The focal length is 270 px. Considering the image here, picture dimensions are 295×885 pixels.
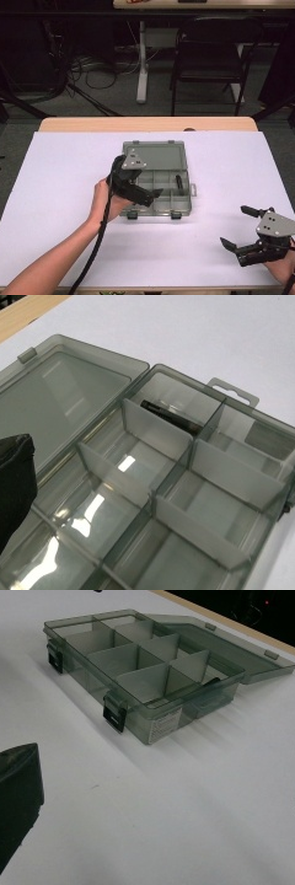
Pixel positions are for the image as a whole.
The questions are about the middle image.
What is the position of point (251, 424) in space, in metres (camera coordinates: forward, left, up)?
(0.201, -0.078, 0.013)

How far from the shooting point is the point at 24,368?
0.27 m

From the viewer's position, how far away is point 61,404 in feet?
0.82

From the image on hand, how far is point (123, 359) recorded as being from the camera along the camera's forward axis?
0.25 meters

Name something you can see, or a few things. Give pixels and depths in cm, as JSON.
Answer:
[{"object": "lid", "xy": [22, 406], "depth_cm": 24.8}]

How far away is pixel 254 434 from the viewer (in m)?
0.21

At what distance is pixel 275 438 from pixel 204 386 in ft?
0.21

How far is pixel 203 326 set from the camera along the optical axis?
320 mm

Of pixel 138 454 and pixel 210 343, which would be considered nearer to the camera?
pixel 138 454

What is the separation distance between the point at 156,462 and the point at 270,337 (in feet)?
0.70

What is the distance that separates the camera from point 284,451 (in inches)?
7.78

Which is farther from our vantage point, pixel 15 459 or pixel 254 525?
pixel 254 525

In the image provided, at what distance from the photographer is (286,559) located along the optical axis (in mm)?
178

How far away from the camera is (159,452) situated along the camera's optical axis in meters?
0.22

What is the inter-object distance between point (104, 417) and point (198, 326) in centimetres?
19.7

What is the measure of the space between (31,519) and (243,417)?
6.82 inches

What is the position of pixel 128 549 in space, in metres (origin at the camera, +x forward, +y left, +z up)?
(0.179, 0.013, -0.072)

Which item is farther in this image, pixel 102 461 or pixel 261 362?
pixel 261 362
